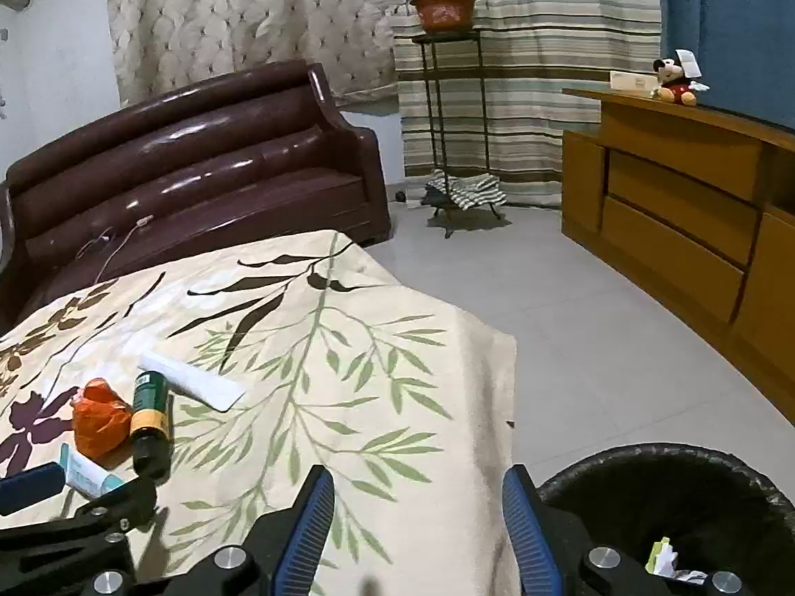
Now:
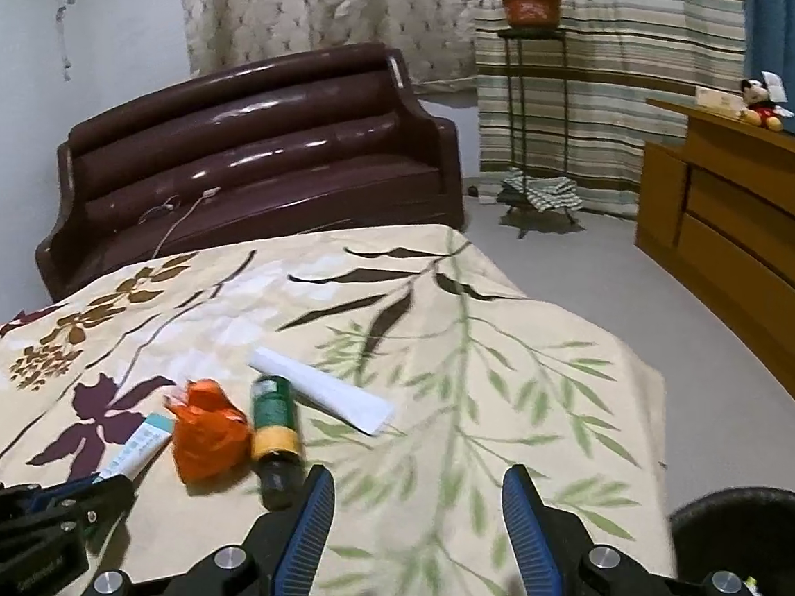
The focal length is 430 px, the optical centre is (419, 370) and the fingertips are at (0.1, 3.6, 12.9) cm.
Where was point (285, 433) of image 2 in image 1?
[153, 414]
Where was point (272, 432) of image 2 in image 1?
[143, 414]
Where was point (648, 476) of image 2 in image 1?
[461, 426]
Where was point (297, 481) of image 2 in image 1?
[161, 452]
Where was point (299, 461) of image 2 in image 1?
[165, 436]
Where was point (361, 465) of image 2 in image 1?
[214, 437]
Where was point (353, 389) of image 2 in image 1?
[215, 377]
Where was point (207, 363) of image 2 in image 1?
[112, 372]
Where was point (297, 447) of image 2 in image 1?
[164, 425]
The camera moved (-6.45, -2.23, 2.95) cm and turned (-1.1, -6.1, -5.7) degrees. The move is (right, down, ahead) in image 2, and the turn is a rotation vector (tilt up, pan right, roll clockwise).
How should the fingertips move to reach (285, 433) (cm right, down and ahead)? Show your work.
Same point in image 1: (153, 414)
Lens distortion: too large to triangulate
Depth by eye: about 18.8 cm
Right of the camera: about -6.1 cm
Down from the camera: about 2.8 cm
From the fingertips = (right, down, depth) - fingertips = (-6.1, 2.8, 18.8) - (0.1, 3.6, 12.9) = (-6.2, -0.8, 5.9) cm
Would the fingertips close on that exact spot? no
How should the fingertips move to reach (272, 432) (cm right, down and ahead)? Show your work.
Same point in image 1: (143, 414)
Lens distortion: too large to triangulate
Depth by eye: about 18.5 cm
Right of the camera: about -6.6 cm
Down from the camera: about 2.8 cm
From the fingertips = (right, down, depth) - fingertips = (-6.6, 2.8, 18.5) - (0.1, 3.6, 12.9) = (-6.7, -0.8, 5.6) cm
Would the fingertips close on that exact spot? no
